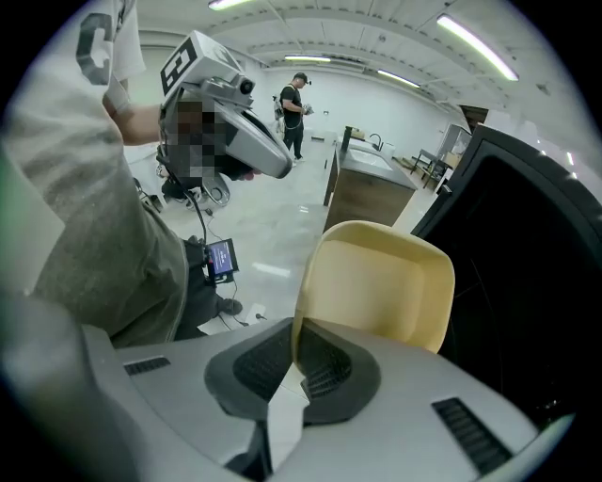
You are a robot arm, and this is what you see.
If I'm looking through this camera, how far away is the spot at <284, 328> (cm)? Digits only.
9.0

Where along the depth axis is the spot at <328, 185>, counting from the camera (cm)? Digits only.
154.1

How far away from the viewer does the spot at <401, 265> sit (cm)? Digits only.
13.6

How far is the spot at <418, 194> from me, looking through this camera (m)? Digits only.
2.456

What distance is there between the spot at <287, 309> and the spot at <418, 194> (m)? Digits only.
3.462

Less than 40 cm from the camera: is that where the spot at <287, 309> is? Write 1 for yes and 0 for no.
0

